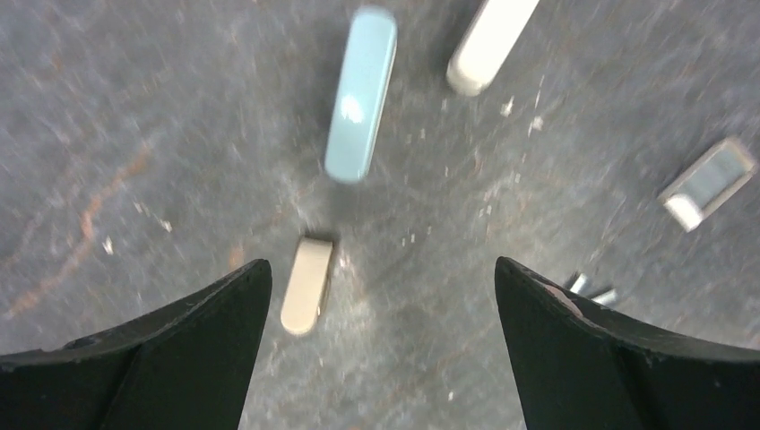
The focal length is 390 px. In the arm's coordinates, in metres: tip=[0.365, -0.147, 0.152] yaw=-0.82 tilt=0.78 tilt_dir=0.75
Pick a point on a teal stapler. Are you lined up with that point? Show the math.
Teal stapler: pixel (361, 94)
Going straight down, the gripper lands at: (384, 221)
Offset right in the image ≈ -0.013 m
Offset up in the image ≈ 0.083 m
Image right, in the arm's axes = (cos(yaw), sin(yaw)) = (cos(-0.82), sin(-0.82)) = (0.682, -0.731)
Image up, in the arm's axes = (-sin(yaw), cos(yaw)) = (0.731, 0.682)
Move = offset right × image right + offset up × image up = -0.013 × (0.682, -0.731) + 0.083 × (0.731, 0.682) = (0.052, 0.066) m
New position = tip + move = (0.365, -0.147) + (0.052, 0.066) = (0.417, -0.081) m
Distance to move = √(0.052² + 0.066²) = 0.084 m
Lined up (within 0.02 m)? 0.084 ≥ 0.02, so no
